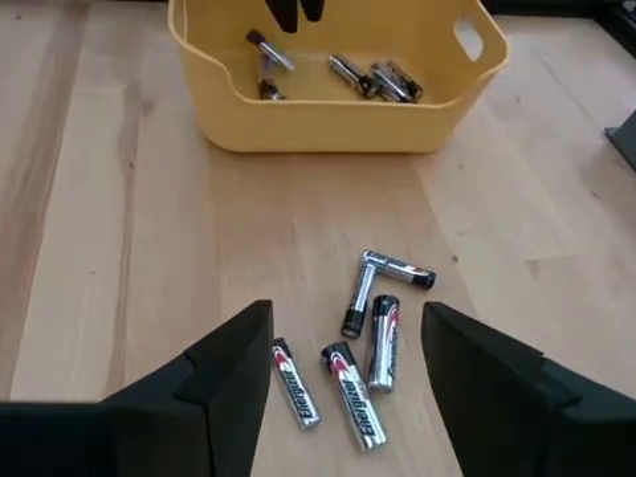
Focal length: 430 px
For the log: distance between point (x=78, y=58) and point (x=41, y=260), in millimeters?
186 millimeters
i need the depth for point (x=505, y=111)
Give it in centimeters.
36.1 centimeters
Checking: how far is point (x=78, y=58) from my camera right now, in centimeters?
32.3 centimeters
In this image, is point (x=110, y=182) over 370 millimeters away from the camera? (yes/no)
no
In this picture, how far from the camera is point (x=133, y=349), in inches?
7.9 inches
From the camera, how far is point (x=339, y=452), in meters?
0.187 meters
